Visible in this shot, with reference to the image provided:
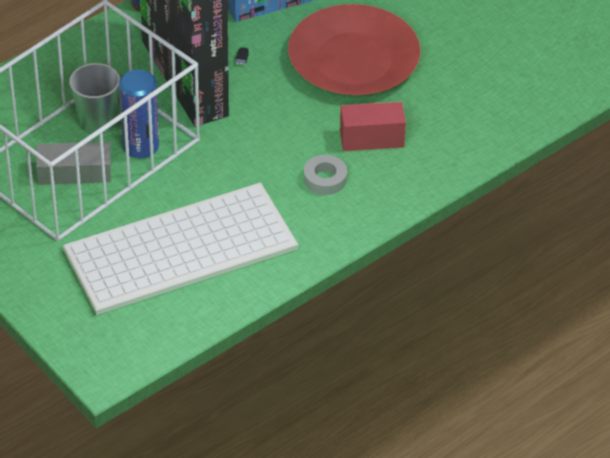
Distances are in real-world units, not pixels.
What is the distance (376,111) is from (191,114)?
275 mm

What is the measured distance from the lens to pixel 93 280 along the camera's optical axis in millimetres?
3149

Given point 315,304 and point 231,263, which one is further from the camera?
point 315,304

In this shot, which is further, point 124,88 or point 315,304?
point 315,304

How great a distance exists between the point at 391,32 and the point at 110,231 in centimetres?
58.1

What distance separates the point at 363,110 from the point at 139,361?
529mm

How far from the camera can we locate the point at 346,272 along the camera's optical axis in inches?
126.37

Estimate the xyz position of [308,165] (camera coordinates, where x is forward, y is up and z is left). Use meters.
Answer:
(3.300, 0.091, -0.005)

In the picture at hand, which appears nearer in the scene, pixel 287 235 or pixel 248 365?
pixel 287 235

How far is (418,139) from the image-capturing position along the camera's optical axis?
3.365m

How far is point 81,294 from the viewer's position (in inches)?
124.17

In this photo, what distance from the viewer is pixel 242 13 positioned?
11.558 feet

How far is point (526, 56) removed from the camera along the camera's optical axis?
348.8cm

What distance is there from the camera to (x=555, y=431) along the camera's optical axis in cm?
379.6

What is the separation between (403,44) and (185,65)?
36.4 centimetres

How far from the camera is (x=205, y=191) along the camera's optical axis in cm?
328.9

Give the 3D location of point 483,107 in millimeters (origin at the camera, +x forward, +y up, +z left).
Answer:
(3413, 181, -265)

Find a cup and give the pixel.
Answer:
(95, 95)
